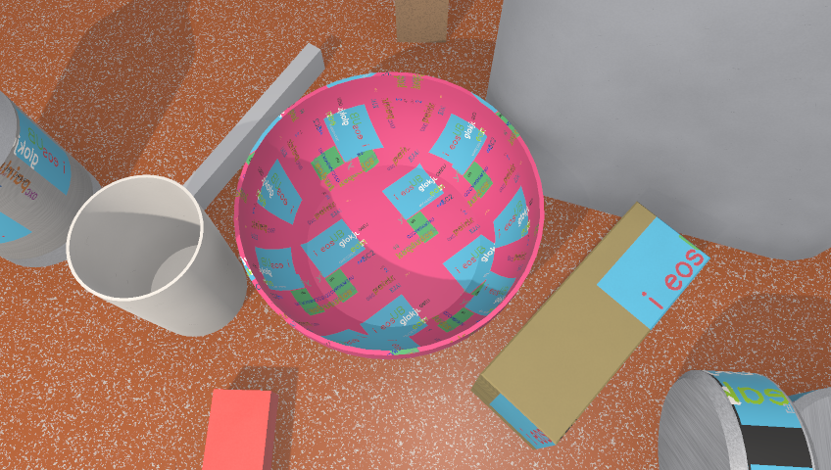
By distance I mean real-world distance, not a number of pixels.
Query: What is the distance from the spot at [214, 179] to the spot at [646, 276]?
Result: 247 mm
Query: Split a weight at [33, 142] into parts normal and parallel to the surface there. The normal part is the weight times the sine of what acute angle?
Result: 0 deg
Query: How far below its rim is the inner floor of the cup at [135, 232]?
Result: 82 mm
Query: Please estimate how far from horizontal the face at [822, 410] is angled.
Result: 0 deg
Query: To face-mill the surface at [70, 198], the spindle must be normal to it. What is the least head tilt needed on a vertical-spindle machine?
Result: 90 deg
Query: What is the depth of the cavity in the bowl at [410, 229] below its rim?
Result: 57 mm
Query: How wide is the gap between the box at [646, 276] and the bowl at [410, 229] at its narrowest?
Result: 12 mm
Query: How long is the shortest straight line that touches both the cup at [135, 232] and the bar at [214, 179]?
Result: 14 mm
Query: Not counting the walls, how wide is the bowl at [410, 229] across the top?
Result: 149 mm
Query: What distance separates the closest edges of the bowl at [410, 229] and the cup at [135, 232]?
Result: 9 mm
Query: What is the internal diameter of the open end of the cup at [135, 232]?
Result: 58 mm
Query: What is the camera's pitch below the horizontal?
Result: 68 deg
